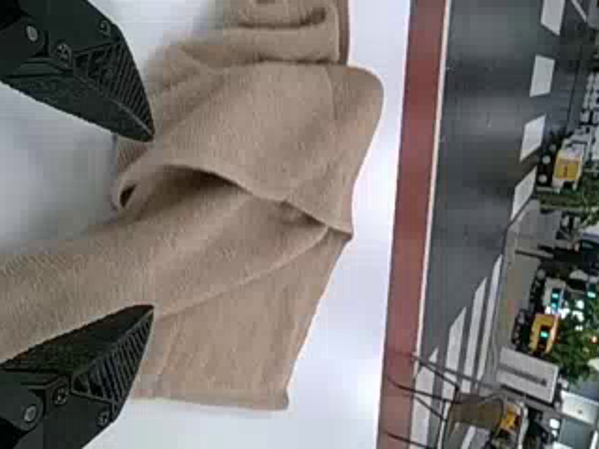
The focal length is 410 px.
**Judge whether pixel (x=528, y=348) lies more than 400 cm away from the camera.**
yes

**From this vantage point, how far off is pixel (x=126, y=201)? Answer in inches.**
~10.4 in

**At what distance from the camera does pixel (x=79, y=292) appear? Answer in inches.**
~9.4 in

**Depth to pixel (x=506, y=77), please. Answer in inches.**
~171.7 in

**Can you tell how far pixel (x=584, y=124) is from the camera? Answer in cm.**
~1205.7 cm

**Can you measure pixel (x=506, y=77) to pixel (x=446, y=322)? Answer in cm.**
~273.9 cm

